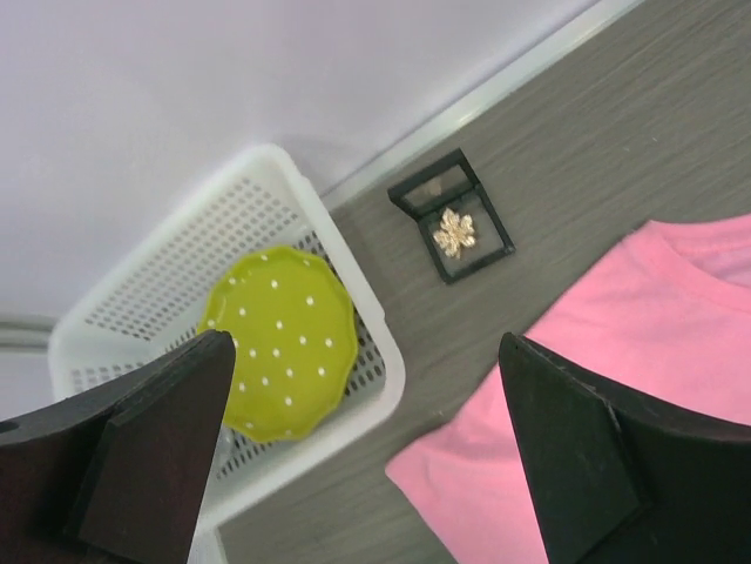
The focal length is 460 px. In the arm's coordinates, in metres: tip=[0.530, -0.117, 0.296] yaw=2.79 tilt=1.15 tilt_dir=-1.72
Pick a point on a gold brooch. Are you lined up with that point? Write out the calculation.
Gold brooch: at (454, 234)
Spot straight below the gripper: (499, 372)
Offset right in the picture ≈ -0.029 m
Offset up in the picture ≈ 0.123 m
Picture right, in the arm's axes = (cos(yaw), sin(yaw)) = (cos(2.79), sin(2.79)) = (-0.939, 0.344)
Picture up, in the arm's axes = (-sin(yaw), cos(yaw)) = (-0.344, -0.939)
Move = offset right × picture right + offset up × picture up = -0.029 × (-0.939, 0.344) + 0.123 × (-0.344, -0.939) = (-0.015, -0.125) m
New position = tip + move = (0.530, -0.117) + (-0.015, -0.125) = (0.515, -0.242) m
Distance to move = √((-0.015)² + (-0.125)²) = 0.126 m
Lined up (within 0.02 m)? 0.126 ≥ 0.02, so no
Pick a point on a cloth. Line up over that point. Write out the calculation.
Cloth: at (655, 320)
Spot straight below the gripper: (499, 372)
Offset right in the picture ≈ 0.122 m
Offset up in the picture ≈ 0.037 m
Picture right, in the arm's axes = (cos(yaw), sin(yaw)) = (cos(2.79), sin(2.79)) = (-0.939, 0.344)
Picture up, in the arm's axes = (-sin(yaw), cos(yaw)) = (-0.344, -0.939)
Move = offset right × picture right + offset up × picture up = 0.122 × (-0.939, 0.344) + 0.037 × (-0.344, -0.939) = (-0.127, 0.007) m
New position = tip + move = (0.530, -0.117) + (-0.127, 0.007) = (0.403, -0.110) m
Distance to move = √((-0.127)² + 0.007²) = 0.127 m
Lined up to begin with (within 0.02 m)? 0.127 ≥ 0.02, so no
